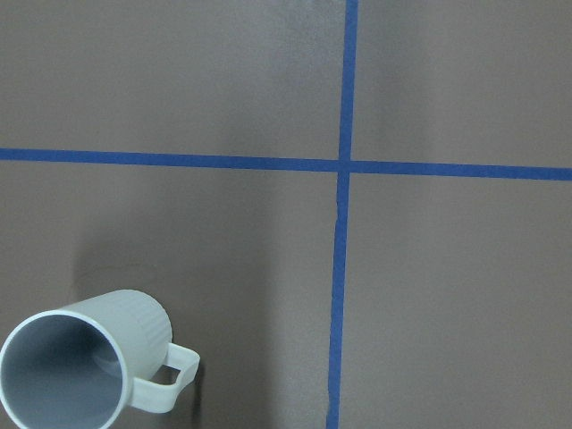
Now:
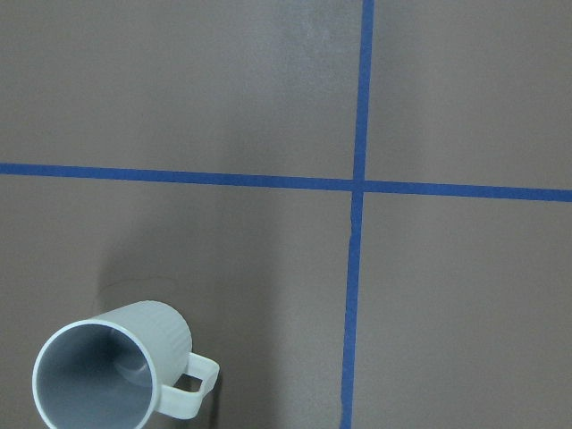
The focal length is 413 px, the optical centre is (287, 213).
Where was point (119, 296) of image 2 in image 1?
[95, 285]
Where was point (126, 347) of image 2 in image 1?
[99, 338]
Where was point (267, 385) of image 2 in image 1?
[251, 376]
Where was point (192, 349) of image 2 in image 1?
[172, 340]
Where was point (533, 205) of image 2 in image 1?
[529, 184]
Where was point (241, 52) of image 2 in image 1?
[219, 25]
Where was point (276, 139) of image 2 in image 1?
[257, 118]
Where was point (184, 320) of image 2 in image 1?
[163, 309]
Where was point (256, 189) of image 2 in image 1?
[237, 170]
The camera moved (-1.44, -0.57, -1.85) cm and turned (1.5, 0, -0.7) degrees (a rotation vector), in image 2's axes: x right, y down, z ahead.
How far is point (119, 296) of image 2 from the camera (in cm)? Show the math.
Match in image 1: (95, 285)
Lens distortion: small
Corrected for the turn = (95, 285) rotated by (-1.5, 0, 0.7) degrees = (93, 294)
Parallax in x = 93 − 119 = -26 px
Pixels from centre = 93 − 287 = -194 px
Depth = (focal length × move right − pixels from centre × move ahead) / parallax = (413 × (-1.44) − (-194) × (-1.85)) / (-26) = (-594.72 − 358.9) / (-26) = -953.62 / (-26) = 36.7 cm
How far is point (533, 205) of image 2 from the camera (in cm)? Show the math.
Match in image 1: (529, 184)
Lens distortion: small
Corrected for the turn = (529, 184) rotated by (-1.5, 0, 0.7) degrees = (529, 198)
Parallax in y = 198 − 205 = -7 px, too small to triangulate
Estimated depth ≈ 35.2 cm
